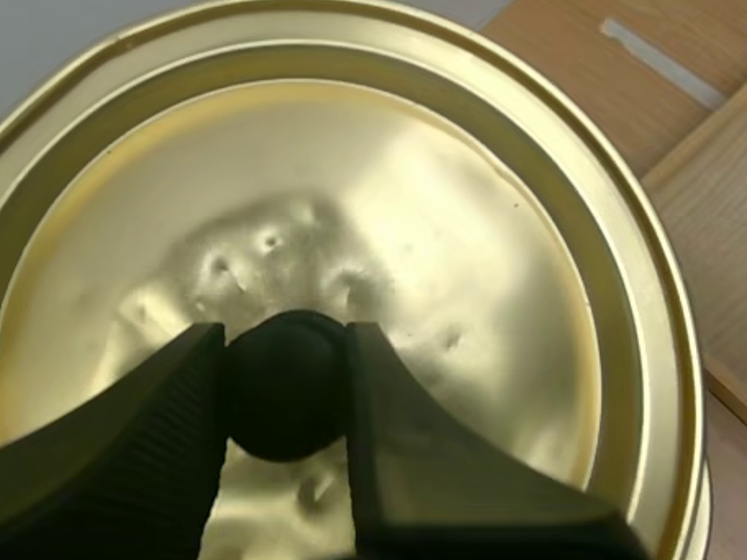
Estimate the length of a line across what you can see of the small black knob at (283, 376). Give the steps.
Physical span: about 2.7 cm
Opposite edges: (283, 313), (283, 460)
Apparent span = 460 - 313 = 147 px
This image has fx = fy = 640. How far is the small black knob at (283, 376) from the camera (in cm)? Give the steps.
Distance from the camera = focal length * physical span / apparent span = 640 * 2.7 / 147 = 11.8 cm
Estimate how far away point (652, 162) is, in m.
0.373
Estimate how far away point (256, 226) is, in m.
0.147
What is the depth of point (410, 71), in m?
0.148
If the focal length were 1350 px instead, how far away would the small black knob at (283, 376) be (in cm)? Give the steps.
Distance from the camera = focal length * physical span / apparent span = 1350 * 2.7 / 147 = 24.8 cm
